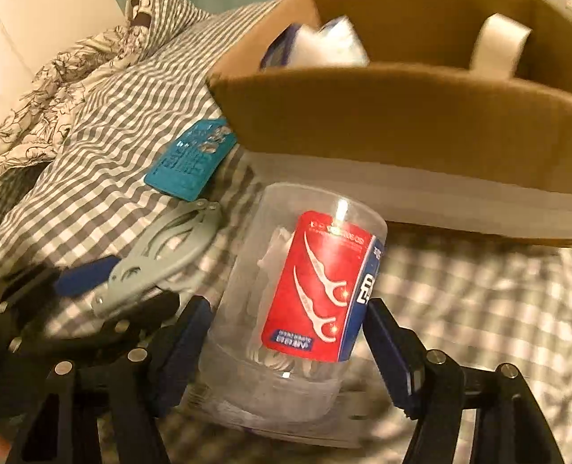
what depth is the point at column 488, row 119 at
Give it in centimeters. 6.4 centimeters
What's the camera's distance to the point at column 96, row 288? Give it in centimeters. 16.6 centimeters
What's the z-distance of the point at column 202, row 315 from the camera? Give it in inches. 3.7 inches
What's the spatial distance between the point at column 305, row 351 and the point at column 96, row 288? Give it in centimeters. 16.8 centimeters
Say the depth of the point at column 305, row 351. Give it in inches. 3.3 inches
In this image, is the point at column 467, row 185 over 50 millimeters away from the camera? yes
